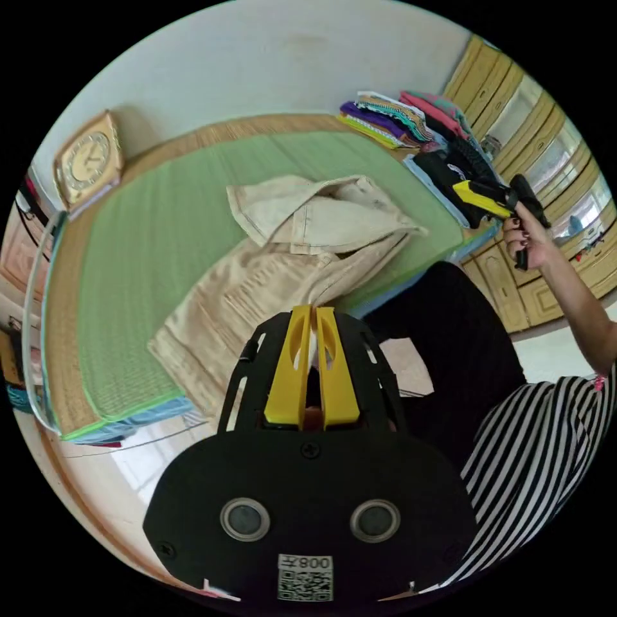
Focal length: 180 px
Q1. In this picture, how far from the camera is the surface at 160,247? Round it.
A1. 30 cm

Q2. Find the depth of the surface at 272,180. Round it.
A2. 40 cm

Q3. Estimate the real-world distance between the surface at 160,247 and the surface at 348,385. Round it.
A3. 46 cm

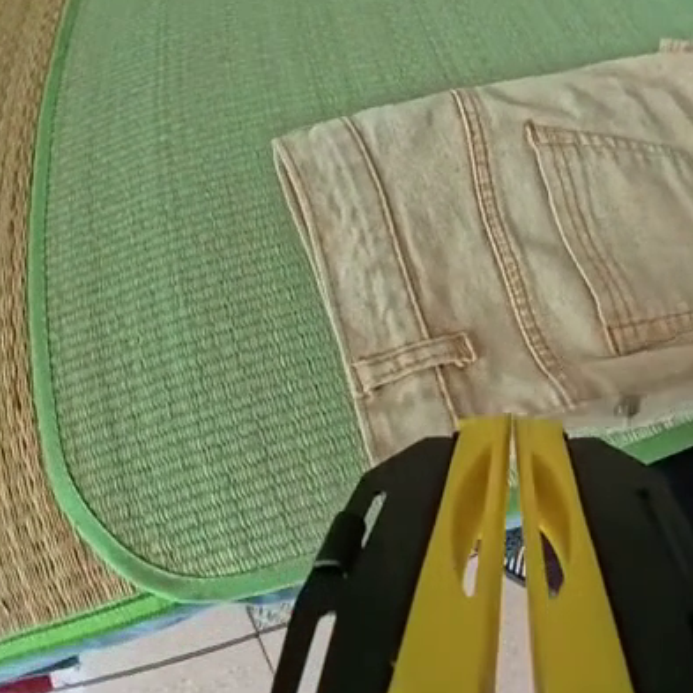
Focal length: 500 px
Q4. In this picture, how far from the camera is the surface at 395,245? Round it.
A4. 32 cm

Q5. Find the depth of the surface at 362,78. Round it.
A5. 38 cm

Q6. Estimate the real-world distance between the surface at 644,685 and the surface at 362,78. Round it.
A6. 42 cm

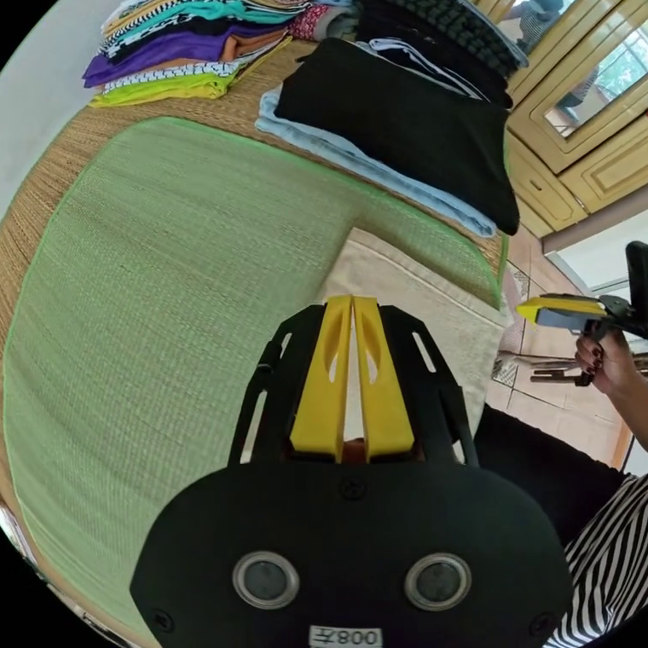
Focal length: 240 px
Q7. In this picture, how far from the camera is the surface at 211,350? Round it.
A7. 28 cm

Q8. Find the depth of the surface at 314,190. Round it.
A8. 31 cm

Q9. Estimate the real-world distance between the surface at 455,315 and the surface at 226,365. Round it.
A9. 31 cm

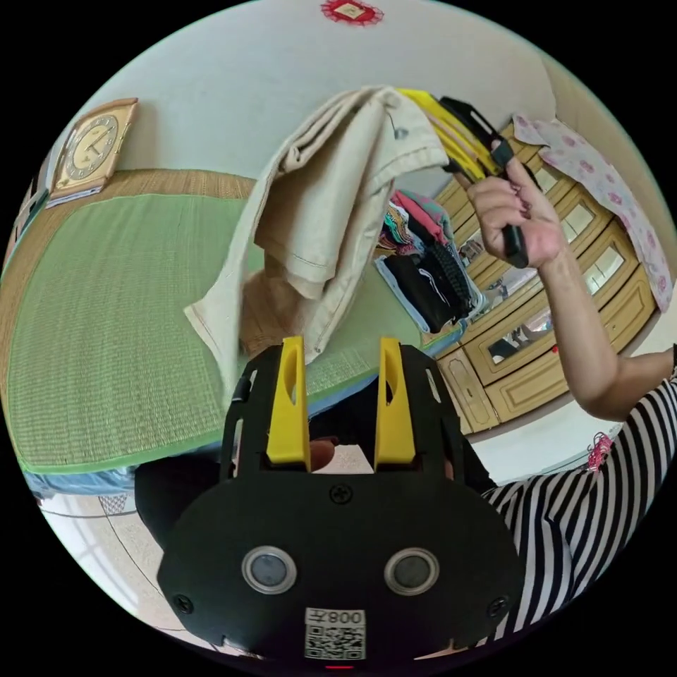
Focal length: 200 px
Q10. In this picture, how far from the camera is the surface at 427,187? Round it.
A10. 124 cm

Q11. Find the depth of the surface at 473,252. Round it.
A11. 120 cm

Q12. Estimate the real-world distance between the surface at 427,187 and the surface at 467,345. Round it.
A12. 134 cm

